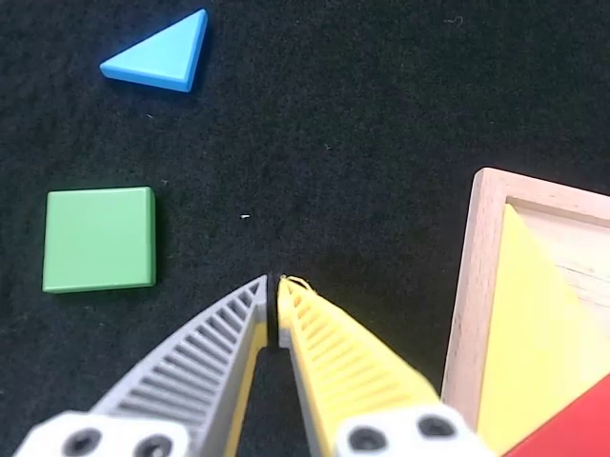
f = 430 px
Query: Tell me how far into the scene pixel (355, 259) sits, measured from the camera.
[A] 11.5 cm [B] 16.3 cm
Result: [B]
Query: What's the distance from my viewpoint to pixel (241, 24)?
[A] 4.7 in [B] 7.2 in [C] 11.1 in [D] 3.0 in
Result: [B]
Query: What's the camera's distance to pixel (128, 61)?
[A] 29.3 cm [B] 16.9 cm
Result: [B]
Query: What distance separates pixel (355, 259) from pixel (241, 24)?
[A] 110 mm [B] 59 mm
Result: [A]
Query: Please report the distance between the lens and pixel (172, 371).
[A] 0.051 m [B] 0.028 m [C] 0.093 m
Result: [C]
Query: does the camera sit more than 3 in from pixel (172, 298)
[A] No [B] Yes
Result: [B]
